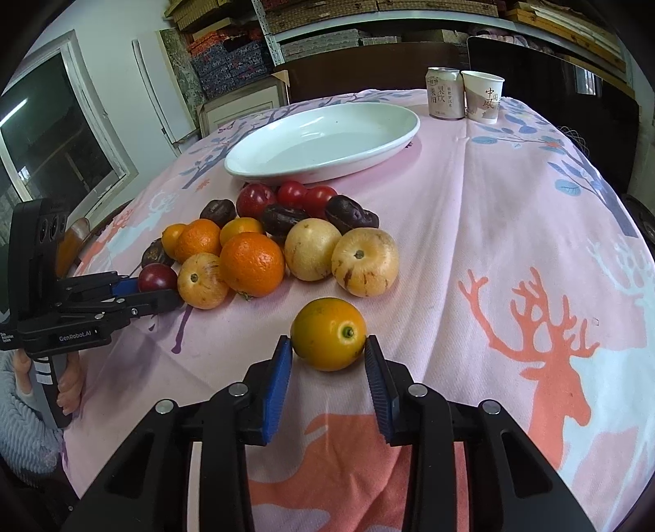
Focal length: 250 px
A gripper closing on the small orange citrus at (327, 327) needs an opening of about 3cm.
Measured point to point, the paper cup at (484, 100) and the drink can at (443, 97) are 7cm apart.
Comparing the small orange citrus at (327, 327) and the drink can at (443, 97), the more distant object is the drink can.
Of the paper cup at (484, 100) and the plate at (319, 174), the shallower in depth is the plate.
